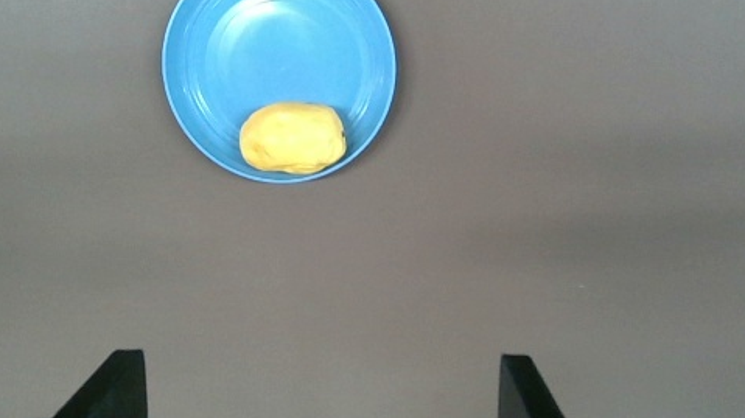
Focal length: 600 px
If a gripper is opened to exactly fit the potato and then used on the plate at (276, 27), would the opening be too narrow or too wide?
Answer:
Too narrow.
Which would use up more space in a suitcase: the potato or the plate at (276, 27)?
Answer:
The plate.
